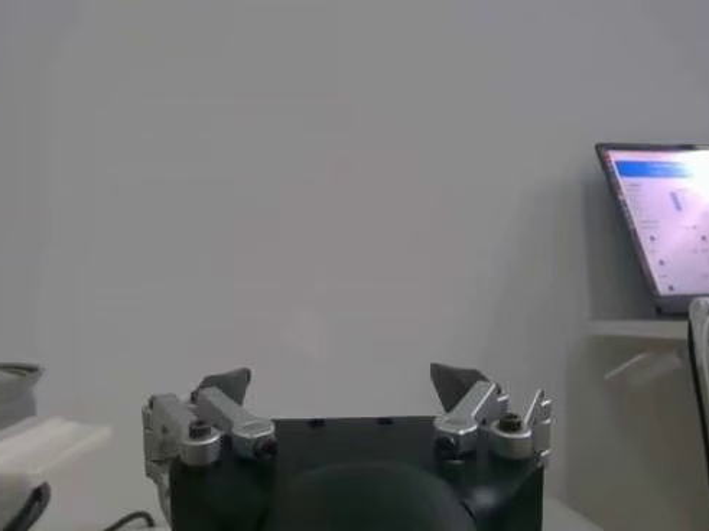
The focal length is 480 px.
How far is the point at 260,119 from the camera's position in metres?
0.641

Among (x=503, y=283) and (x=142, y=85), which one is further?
(x=503, y=283)

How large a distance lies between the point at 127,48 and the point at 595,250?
2.356ft

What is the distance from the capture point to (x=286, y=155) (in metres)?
0.645

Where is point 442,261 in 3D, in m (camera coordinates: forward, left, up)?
(0.681, -0.124, 0.005)

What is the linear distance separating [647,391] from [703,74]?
533 millimetres

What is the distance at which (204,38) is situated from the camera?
2.069 feet

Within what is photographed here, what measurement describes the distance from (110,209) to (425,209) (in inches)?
16.56

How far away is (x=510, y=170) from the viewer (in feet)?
2.342

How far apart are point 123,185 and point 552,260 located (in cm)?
60.7

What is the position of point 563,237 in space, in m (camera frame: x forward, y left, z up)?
(0.722, -0.310, 0.041)

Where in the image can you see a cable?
(706, 404)

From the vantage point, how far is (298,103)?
2.144 feet

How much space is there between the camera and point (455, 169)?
0.696 metres

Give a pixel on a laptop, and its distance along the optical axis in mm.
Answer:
[699, 217], 680 mm

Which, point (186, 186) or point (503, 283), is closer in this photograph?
point (186, 186)

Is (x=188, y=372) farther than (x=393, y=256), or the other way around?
(x=393, y=256)

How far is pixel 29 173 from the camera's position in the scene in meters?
0.569

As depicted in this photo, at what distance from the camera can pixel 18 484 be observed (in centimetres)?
18.1
